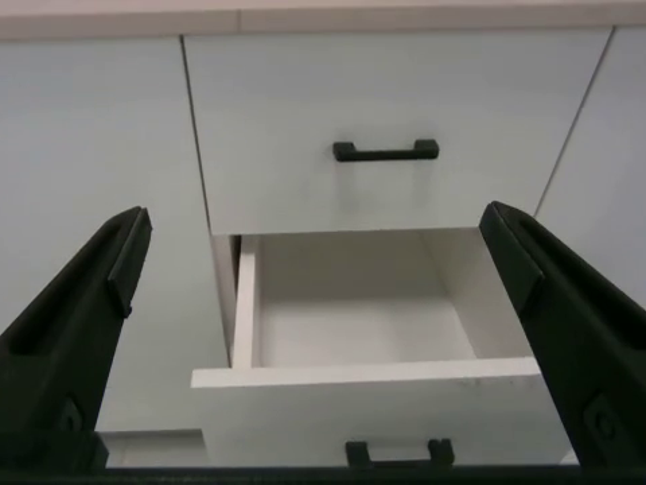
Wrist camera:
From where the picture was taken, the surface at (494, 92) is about 42.7 centimeters away.
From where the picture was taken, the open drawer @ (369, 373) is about 37.2 centimeters away.
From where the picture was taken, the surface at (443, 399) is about 39.5 centimeters away.
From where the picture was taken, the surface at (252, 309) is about 45.7 centimeters away.
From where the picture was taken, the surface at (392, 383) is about 37.2 centimeters away.
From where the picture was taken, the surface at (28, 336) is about 7.9 centimeters away.
